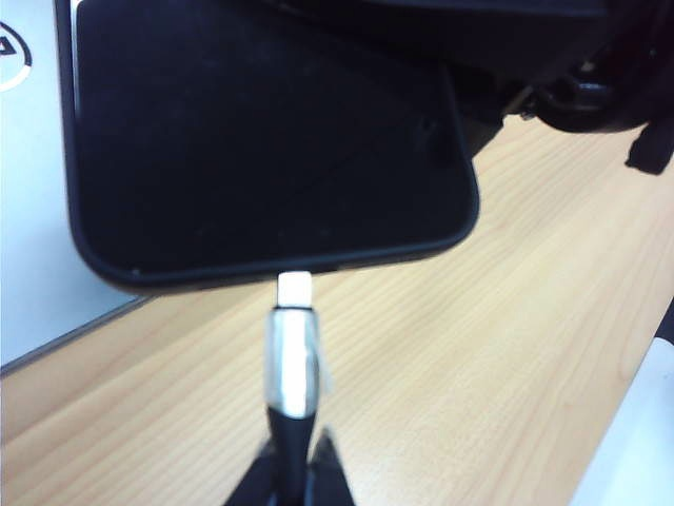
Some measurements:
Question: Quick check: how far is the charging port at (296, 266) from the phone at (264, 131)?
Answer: 2.7 cm

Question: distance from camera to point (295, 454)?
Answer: 8.3 cm

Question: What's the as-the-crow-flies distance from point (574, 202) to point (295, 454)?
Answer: 36.2 cm

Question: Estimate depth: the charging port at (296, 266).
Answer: 8.6 cm

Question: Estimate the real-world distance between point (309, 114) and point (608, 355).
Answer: 30.3 cm

